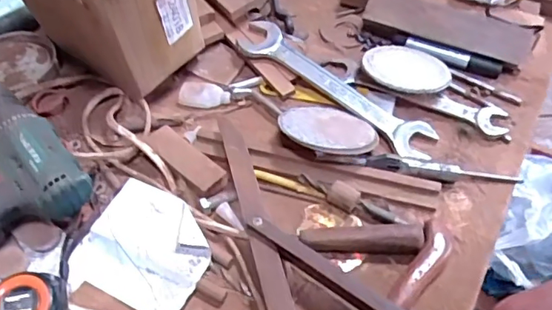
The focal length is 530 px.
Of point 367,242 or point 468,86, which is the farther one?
point 468,86

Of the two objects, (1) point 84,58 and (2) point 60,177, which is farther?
(1) point 84,58

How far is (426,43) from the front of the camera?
2.080ft

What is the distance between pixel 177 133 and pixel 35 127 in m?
0.151

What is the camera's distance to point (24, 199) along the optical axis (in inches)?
17.07

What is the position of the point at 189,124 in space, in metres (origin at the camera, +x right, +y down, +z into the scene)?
(-0.093, -0.033, 0.566)

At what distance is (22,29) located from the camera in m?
0.624

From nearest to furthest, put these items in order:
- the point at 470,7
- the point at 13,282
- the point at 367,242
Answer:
the point at 13,282 < the point at 367,242 < the point at 470,7

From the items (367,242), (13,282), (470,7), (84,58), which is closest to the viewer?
(13,282)

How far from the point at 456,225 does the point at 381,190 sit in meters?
0.072

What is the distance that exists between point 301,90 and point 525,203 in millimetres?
277

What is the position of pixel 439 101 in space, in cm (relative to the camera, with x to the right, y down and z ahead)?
(17.4, -5.7, 58.3)

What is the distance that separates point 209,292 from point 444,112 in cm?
31.2

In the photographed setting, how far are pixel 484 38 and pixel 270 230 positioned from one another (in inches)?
13.71

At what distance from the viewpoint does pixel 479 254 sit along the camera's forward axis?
0.477m

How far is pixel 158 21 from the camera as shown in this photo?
0.524 m

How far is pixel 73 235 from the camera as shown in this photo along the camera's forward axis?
18.76 inches

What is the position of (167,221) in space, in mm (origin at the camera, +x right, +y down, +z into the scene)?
(-100, 61, 482)

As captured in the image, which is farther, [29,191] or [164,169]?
[164,169]

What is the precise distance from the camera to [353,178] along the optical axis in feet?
1.698

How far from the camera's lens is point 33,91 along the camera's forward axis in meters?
0.571

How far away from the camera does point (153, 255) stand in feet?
1.518

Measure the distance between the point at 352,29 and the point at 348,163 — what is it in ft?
0.714
